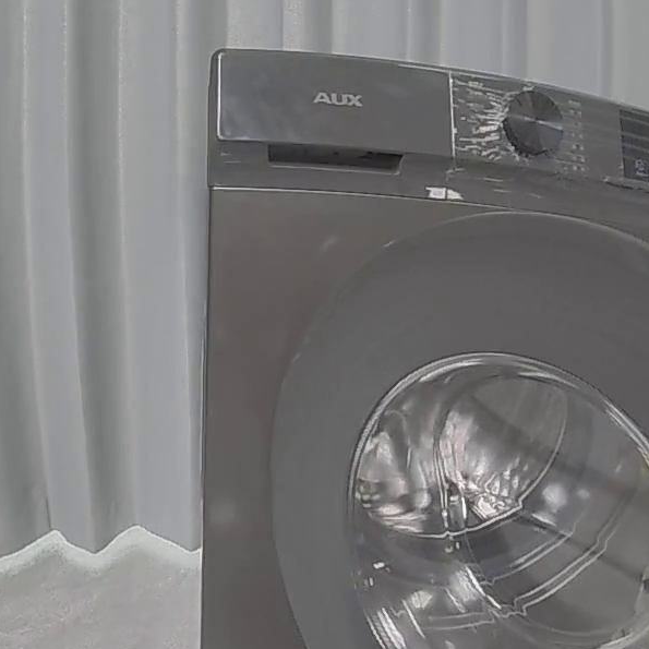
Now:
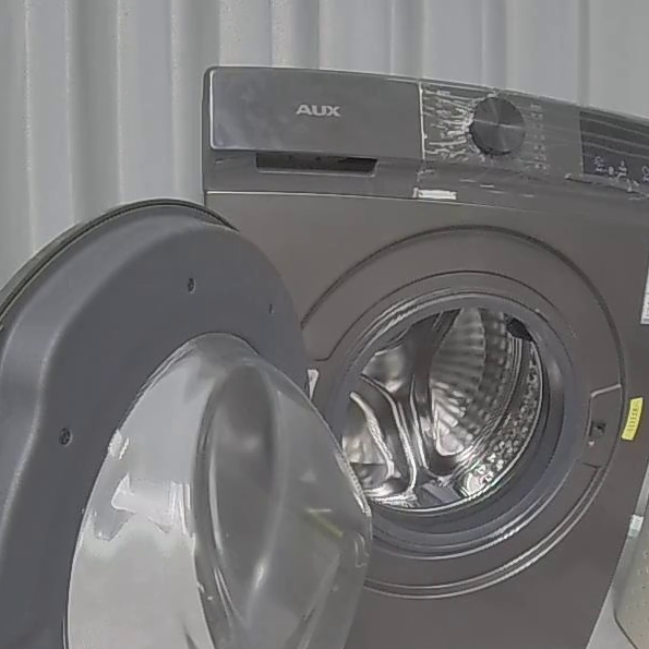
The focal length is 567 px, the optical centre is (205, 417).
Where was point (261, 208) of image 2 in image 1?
[268, 207]
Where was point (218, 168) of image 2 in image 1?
[226, 162]
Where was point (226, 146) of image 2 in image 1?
[235, 137]
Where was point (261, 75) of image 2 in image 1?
[275, 60]
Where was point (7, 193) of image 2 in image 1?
[0, 187]
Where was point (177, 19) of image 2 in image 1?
[182, 6]
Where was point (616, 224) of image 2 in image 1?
out of view
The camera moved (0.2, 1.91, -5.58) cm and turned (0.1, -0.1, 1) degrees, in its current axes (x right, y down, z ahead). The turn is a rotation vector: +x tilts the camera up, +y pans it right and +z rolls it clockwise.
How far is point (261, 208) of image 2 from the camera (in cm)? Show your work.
Same point in image 1: (268, 207)
Lens distortion: too large to triangulate
Depth ~ 54.4 cm
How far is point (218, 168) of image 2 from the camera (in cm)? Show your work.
Same point in image 1: (226, 162)
Lens distortion: too large to triangulate
Depth ~ 53.2 cm
